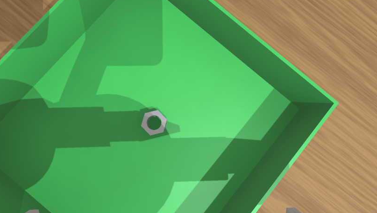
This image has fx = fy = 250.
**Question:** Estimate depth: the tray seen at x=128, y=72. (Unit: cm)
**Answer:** 18.4

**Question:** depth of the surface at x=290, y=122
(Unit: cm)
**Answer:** 18.6

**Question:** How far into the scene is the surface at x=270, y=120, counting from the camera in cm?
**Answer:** 18.7

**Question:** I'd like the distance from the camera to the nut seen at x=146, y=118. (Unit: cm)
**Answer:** 17.3

